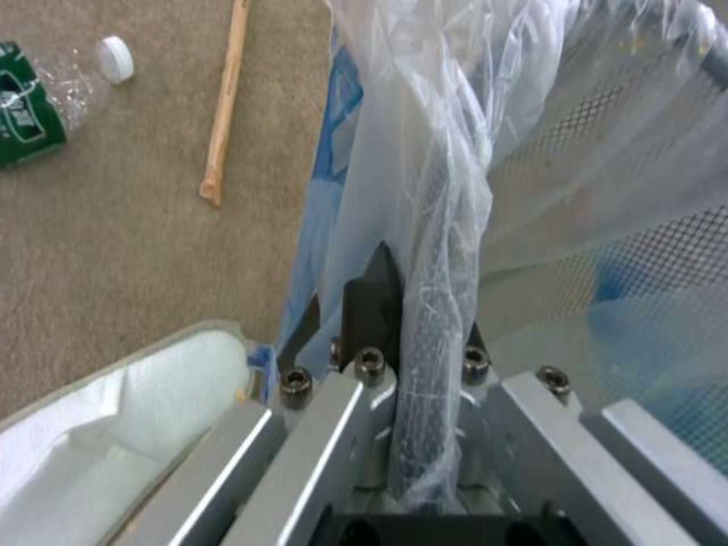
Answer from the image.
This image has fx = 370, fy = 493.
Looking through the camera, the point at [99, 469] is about 11.5 inches away.
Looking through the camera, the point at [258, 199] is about 17.0 inches away.
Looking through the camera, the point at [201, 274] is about 15.1 inches away.
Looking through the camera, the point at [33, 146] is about 12.4 inches away.
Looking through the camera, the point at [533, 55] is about 4.8 inches away.
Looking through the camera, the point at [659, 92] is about 6.3 inches away.
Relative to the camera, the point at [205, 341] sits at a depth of 14.1 inches.
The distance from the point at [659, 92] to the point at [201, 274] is 14.8 inches.
